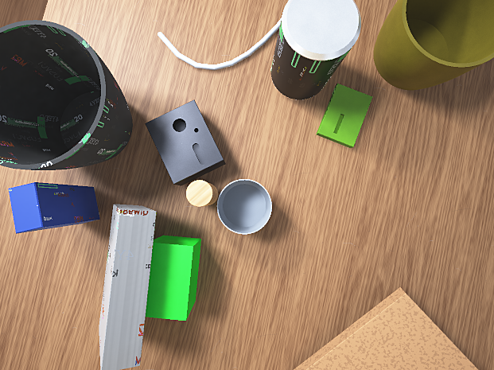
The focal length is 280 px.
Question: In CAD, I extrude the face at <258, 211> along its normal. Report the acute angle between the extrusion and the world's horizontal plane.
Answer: 89°

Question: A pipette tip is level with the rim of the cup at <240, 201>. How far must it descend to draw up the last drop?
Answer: 44 mm

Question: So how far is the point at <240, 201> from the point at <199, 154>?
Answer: 79 mm

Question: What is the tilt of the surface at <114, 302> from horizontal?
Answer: 29°

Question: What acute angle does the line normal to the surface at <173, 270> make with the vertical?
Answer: 0°

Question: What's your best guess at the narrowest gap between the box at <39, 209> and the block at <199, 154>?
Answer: 102 mm

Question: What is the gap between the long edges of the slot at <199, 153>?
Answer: 8 mm

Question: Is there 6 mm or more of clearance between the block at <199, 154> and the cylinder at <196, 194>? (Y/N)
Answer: Y

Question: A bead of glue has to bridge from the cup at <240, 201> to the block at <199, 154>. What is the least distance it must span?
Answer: 28 mm

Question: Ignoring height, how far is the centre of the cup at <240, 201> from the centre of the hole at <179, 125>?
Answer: 120 mm

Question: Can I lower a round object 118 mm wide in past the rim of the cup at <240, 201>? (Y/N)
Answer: N

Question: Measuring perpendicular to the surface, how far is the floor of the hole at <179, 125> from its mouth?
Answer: 13 mm

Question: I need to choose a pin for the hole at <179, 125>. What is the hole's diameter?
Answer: 16 mm

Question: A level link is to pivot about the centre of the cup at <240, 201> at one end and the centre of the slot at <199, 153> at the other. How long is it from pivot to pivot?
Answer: 79 mm

